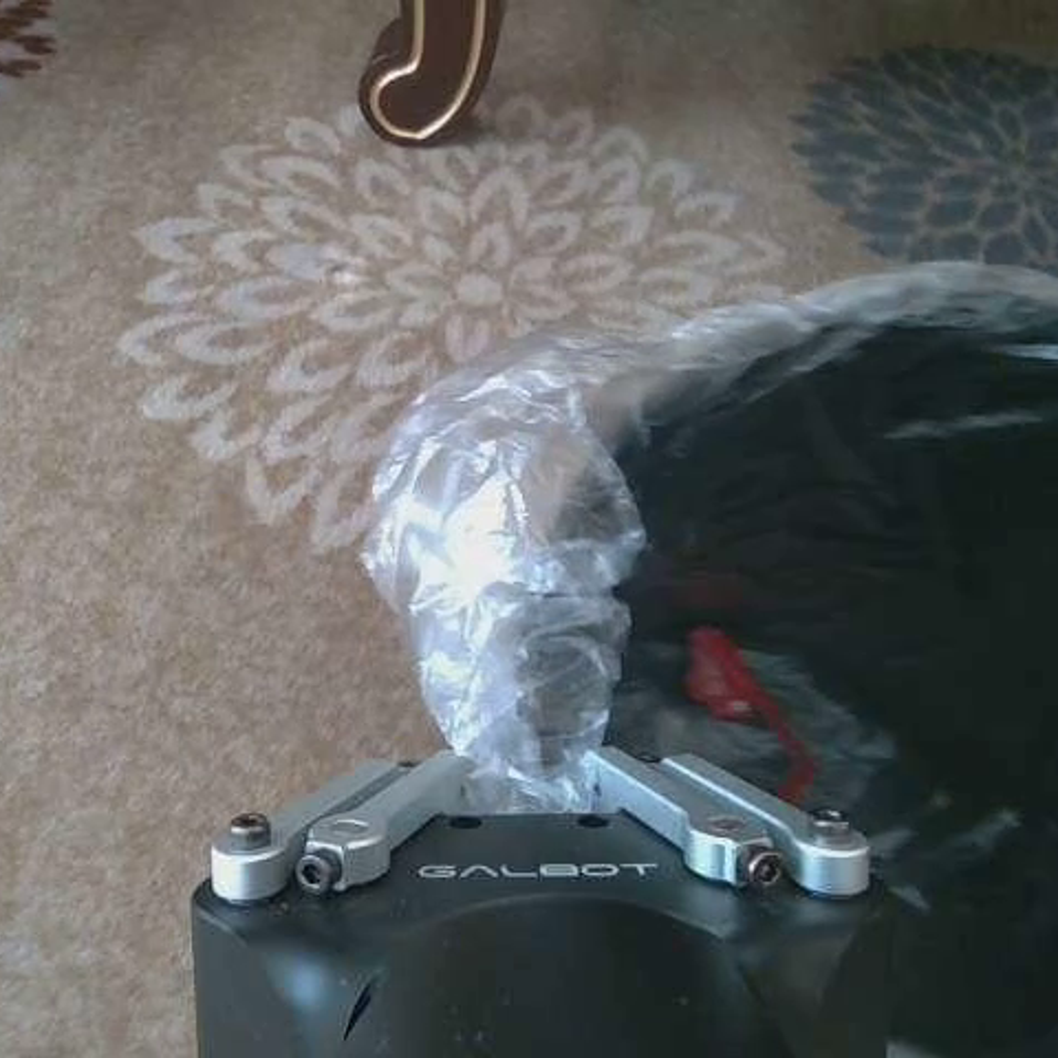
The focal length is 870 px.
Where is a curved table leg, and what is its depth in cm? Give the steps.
Position in the image: (428, 67)
Endpoints: (378, 43), (484, 86)
Apparent size = sqrt((484 - 378)^2 + (86 - 43)^2) = 114 px
Physical size: about 8.3 cm
Distance from the camera = focal length * physical size / apparent size = 870 * 8.3 / 114 = 63.3 cm
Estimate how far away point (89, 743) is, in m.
0.401
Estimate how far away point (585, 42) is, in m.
0.734
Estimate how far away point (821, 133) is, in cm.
70.0
